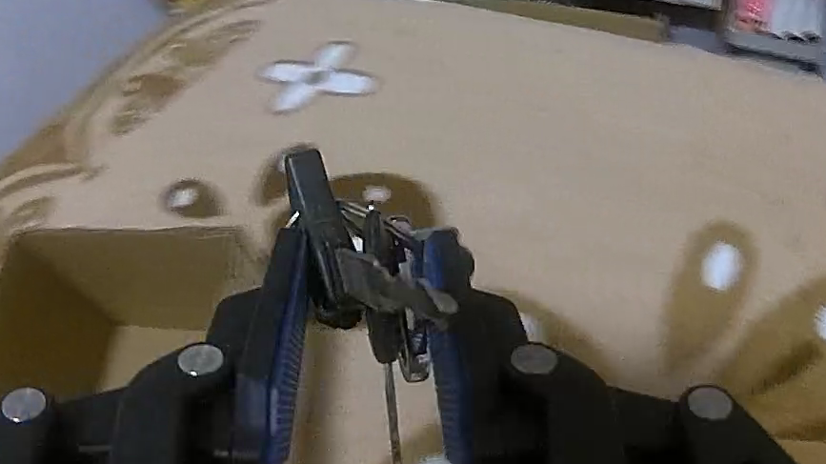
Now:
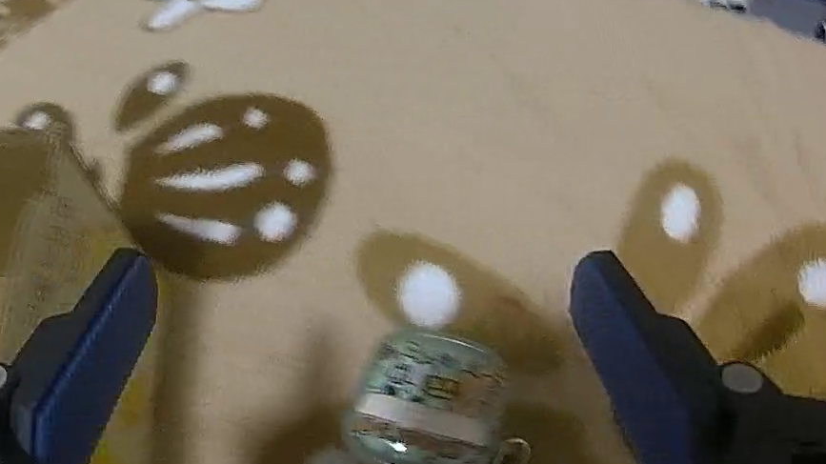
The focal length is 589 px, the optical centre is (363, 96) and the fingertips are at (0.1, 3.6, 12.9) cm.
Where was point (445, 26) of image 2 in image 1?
[530, 104]
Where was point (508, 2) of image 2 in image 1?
[583, 78]
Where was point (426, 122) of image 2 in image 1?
[515, 194]
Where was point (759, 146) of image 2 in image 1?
[792, 203]
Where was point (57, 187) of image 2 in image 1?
[238, 271]
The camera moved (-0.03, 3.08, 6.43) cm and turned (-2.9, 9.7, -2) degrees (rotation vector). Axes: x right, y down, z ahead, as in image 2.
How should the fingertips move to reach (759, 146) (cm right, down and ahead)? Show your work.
Same point in image 1: (792, 203)
Lens distortion: too large to triangulate
Depth ≈ 24.7 cm
Right of the camera ≈ 20.0 cm
Down from the camera ≈ 2.5 cm
Offset = (right, down, depth) - fingertips = (20.0, 2.5, 24.7) - (0.1, 3.6, 12.9) = (19.9, -1.1, 11.8) cm
Between the fingers? no
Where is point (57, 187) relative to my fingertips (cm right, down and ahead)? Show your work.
Same point in image 1: (238, 271)
Lens distortion: too large to triangulate
Depth ≈ 15.5 cm
Right of the camera ≈ -9.0 cm
Down from the camera ≈ 2.7 cm
Offset = (right, down, depth) - fingertips = (-9.0, 2.7, 15.5) - (0.1, 3.6, 12.9) = (-9.1, -0.9, 2.6) cm
Between the fingers? no
